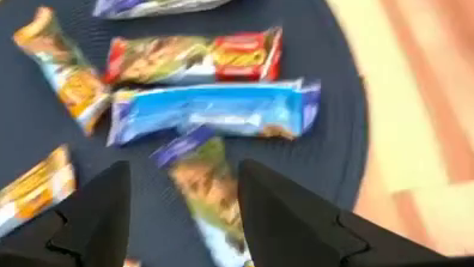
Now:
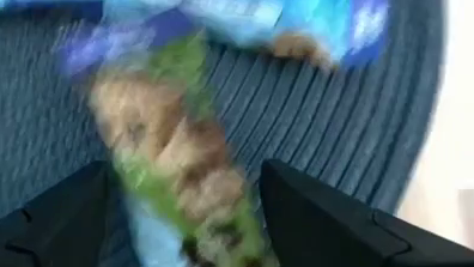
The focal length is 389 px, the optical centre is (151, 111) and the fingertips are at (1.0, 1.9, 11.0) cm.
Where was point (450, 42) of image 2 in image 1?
[373, 110]
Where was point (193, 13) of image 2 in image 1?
[217, 124]
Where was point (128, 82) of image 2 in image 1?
[187, 164]
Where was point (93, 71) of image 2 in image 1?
[171, 161]
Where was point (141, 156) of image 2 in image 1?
[199, 196]
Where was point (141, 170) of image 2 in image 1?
[200, 203]
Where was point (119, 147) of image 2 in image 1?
[188, 194]
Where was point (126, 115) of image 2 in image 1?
[188, 179]
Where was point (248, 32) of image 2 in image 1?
[249, 128]
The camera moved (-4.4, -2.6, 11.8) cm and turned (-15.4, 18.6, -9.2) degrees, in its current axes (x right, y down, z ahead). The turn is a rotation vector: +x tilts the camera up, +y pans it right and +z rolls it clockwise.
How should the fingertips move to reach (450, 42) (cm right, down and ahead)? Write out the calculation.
In image 1: (373, 110)
Lens distortion: small
Without the rotation = (373, 110) rotated by (15.4, -18.6, 9.2) degrees = (236, 32)
Disparity in x = 236 − 450 = -214 px
Pixels from centre = 236 − 151 = 85 px
Depth = (focal length × move right − pixels from centre × move ahead) / disparity = (389 × (-4.4) − 85 × 11.8) / (-214) = (-1711.6 − 1003) / (-214) = -2714.6 / (-214) = 12.7 cm
Right of the camera = (x − centre x) × depth / focal length = (450 − 151) × 12.7 / 389 = 9.8 cm
Down from the camera = (y − centre y) × depth / focal length = (42 − 111) × 12.7 / 389 = -2.3 cm
From the fingertips = (right, down, depth) − fingertips = (9.8, -2.3, 12.7) − (1.0, 1.9, 11.0) = (8.8, -4.2, 1.7) cm
Between the fingers? no
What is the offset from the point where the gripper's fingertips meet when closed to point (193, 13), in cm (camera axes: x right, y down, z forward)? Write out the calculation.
In image 1: (217, 124)
Lens distortion: small
Without the rotation = (217, 124) rotated by (15.4, -18.6, 9.2) degrees = (95, 18)
Disparity in x = 95 − 193 = -98 px
Pixels from centre = 95 − 151 = -56 px
Depth = (focal length × move right − pixels from centre × move ahead) / disparity = (389 × (-4.4) − (-56) × 11.8) / (-98) = (-1711.6 − (-660.8)) / (-98) = -1050.8 / (-98) = 10.7 cm
Right of the camera = (x − centre x) × depth / focal length = (193 − 151) × 10.7 / 389 = 1.2 cm
Down from the camera = (y − centre y) × depth / focal length = (13 − 111) × 10.7 / 389 = -2.7 cm
From the fingertips = (right, down, depth) − fingertips = (1.2, -2.7, 10.7) − (1.0, 1.9, 11.0) = (0.2, -4.6, -0.3) cm
Between the fingers? no
